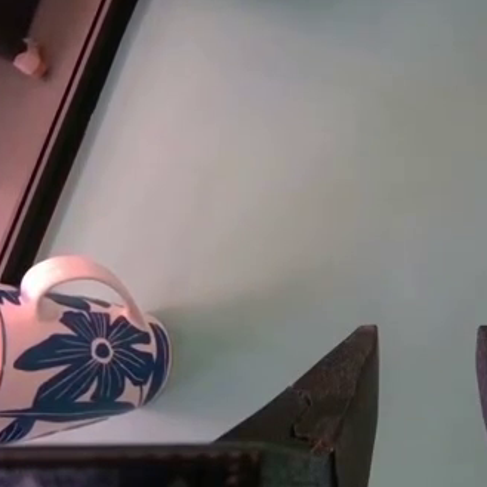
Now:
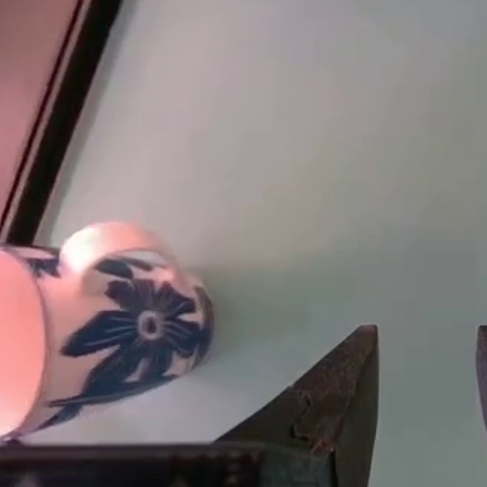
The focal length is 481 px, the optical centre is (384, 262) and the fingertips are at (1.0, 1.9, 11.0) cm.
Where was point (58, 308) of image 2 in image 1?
[14, 329]
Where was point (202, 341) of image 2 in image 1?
[156, 371]
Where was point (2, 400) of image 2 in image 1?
out of view
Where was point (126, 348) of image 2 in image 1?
[77, 368]
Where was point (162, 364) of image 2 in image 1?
[114, 389]
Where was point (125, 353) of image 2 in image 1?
[76, 373]
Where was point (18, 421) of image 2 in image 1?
out of view
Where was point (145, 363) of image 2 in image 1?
[97, 385]
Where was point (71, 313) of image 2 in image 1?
[26, 333]
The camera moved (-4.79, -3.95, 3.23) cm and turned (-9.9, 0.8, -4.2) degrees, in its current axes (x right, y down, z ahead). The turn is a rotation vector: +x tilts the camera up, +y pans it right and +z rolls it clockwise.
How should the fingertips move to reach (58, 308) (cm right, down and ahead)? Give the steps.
Match in image 1: (14, 329)
Lens distortion: small
With the camera's turn undone = (14, 329) rotated by (9.9, -0.8, 4.2) degrees = (4, 218)
Shift in y = 218 − 308 = -90 px
Pixels from centre = 218 − 262 = -44 px
Depth = (focal length × move down − pixels from centre × move ahead) / shift = (481 × (-3.95) − (-44) × 3.23) / (-90) = (-1899.95 − (-142.12)) / (-90) = -1757.83 / (-90) = 19.5 cm
Right of the camera ≈ -13.4 cm
Down from the camera ≈ 1.9 cm
Offset = (right, down, depth) − fingertips = (-13.4, 1.9, 19.5) − (1.0, 1.9, 11.0) = (-14.4, 0.0, 8.5) cm
Is that point where the fingertips would close? no
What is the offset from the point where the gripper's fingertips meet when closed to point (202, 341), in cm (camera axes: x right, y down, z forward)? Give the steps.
Match in image 1: (156, 371)
Lens distortion: small
With the camera's turn undone = (156, 371) rotated by (9.9, -0.8, 4.2) degrees = (148, 270)
Shift in y = 270 − 341 = -71 px
Pixels from centre = 270 − 262 = 8 px
Depth = (focal length × move down − pixels from centre × move ahead) / shift = (481 × (-3.95) − 8 × 3.23) / (-71) = (-1899.95 − 25.84) / (-71) = -1925.79 / (-71) = 27.1 cm
Right of the camera = (x − centre x) × depth / focal length = (202 − 384) × 27.1 / 481 = -10.3 cm
Down from the camera = (y − centre y) × depth / focal length = (341 − 262) × 27.1 / 481 = 4.5 cm
Offset = (right, down, depth) − fingertips = (-10.3, 4.5, 27.1) − (1.0, 1.9, 11.0) = (-11.3, 2.6, 16.1) cm
Is that point where the fingertips would close? no
